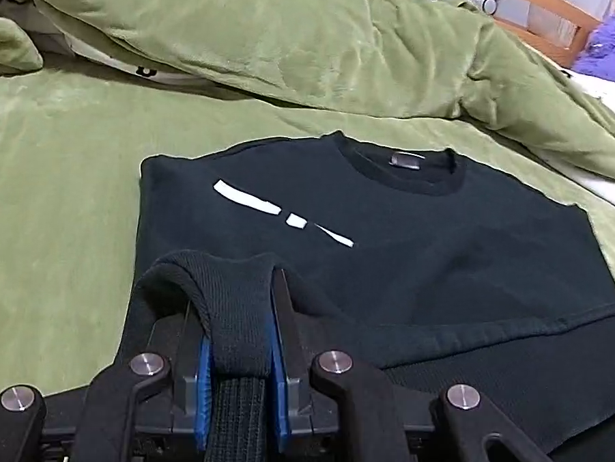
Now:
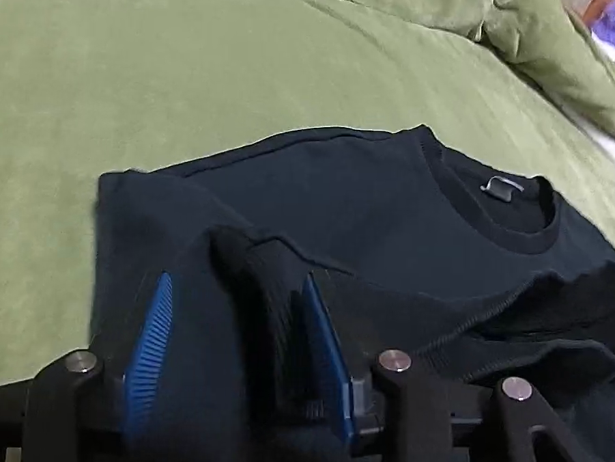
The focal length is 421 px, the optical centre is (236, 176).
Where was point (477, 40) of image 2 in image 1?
[455, 117]
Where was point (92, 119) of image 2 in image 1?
[99, 270]
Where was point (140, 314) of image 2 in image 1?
on the gripper
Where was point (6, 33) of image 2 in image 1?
[20, 192]
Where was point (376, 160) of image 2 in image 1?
[340, 275]
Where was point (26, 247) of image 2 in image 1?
[57, 377]
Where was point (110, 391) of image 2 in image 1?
on the gripper
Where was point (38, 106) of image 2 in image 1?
[54, 260]
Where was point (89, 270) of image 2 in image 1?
hidden
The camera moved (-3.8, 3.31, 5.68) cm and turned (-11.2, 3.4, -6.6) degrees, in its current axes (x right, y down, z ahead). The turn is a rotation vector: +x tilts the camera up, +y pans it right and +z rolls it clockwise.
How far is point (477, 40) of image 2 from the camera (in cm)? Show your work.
In image 1: (455, 117)
Lens distortion: too large to triangulate
Estimated depth ≈ 55.4 cm
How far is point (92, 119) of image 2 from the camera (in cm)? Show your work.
In image 1: (99, 270)
Lens distortion: too large to triangulate
Estimated depth ≈ 24.5 cm
